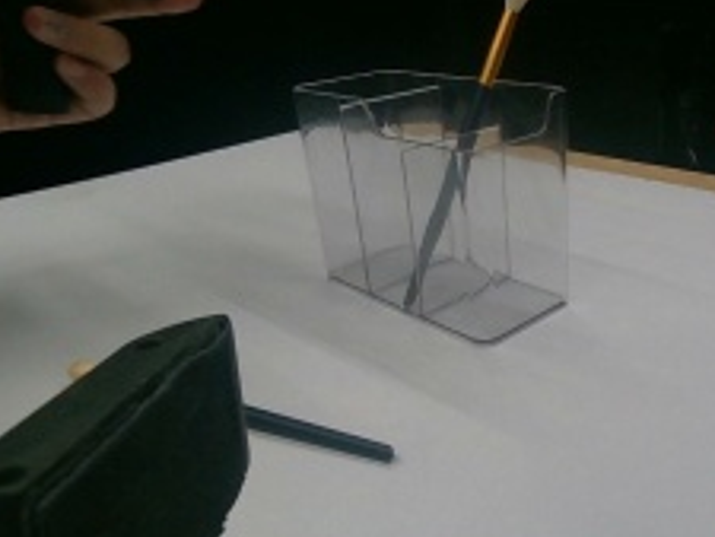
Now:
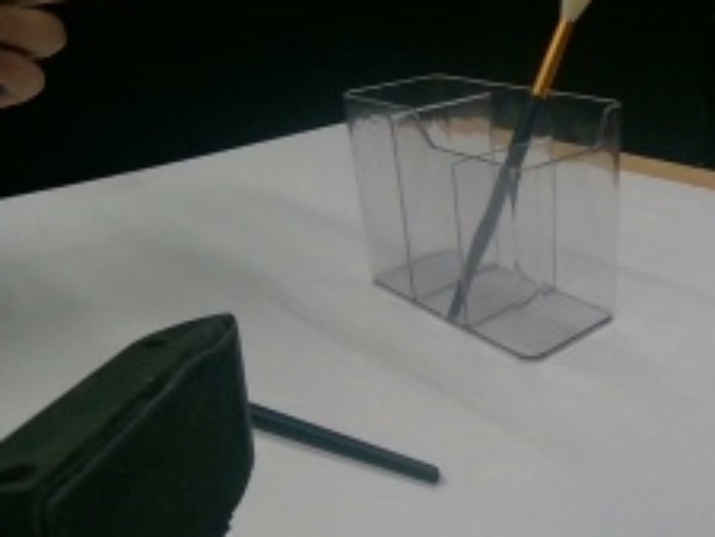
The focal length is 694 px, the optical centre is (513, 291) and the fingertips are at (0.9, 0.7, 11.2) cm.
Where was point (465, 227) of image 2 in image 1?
[417, 215]
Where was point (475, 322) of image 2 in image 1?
[429, 311]
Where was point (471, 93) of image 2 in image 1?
[423, 85]
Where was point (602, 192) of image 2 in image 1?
[551, 179]
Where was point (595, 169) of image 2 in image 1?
[543, 156]
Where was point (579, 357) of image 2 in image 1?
[534, 340]
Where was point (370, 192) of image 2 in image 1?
[322, 183]
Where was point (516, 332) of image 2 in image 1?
[470, 318]
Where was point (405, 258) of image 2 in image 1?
[360, 254]
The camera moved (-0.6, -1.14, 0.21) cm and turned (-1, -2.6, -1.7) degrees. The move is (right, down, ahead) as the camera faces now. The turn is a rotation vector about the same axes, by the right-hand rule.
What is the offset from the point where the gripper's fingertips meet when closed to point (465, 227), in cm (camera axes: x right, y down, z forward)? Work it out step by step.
Same point in image 1: (417, 215)
Lens distortion: small
With the camera's turn undone = (417, 215) rotated by (1, 2.6, 1.7) degrees = (451, 201)
Parallax in y = 201 - 227 = -26 px
Pixels from centre = 201 - 291 = -90 px
Depth = (focal length * move down - pixels from centre * move ahead) / parallax = (694 * (-1.14) - (-90) * 0.21) / (-26) = (-791.16 - (-18.9)) / (-26) = -772.26 / (-26) = 29.7 cm
Right of the camera = (x - centre x) * depth / focal length = (465 - 513) * 29.7 / 694 = -2.1 cm
Down from the camera = (y - centre y) * depth / focal length = (227 - 291) * 29.7 / 694 = -2.7 cm
Offset = (right, down, depth) - fingertips = (-2.1, -2.7, 29.7) - (0.9, 0.7, 11.2) = (-3.0, -3.4, 18.5) cm
Is that point where the fingertips would close? no
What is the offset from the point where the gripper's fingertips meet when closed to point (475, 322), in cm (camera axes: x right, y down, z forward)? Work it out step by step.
Same point in image 1: (429, 311)
Lens distortion: small
With the camera's turn undone = (429, 311) rotated by (1, 2.6, 1.7) degrees = (460, 297)
Parallax in y = 297 - 322 = -25 px
Pixels from centre = 297 - 291 = 6 px
Depth = (focal length * move down - pixels from centre * move ahead) / parallax = (694 * (-1.14) - 6 * 0.21) / (-25) = (-791.16 - 1.26) / (-25) = -792.42 / (-25) = 31.7 cm
Right of the camera = (x - centre x) * depth / focal length = (475 - 513) * 31.7 / 694 = -1.7 cm
Down from the camera = (y - centre y) * depth / focal length = (322 - 291) * 31.7 / 694 = 1.4 cm
Offset = (right, down, depth) - fingertips = (-1.7, 1.4, 31.7) - (0.9, 0.7, 11.2) = (-2.6, 0.7, 20.5) cm
Is that point where the fingertips would close? no
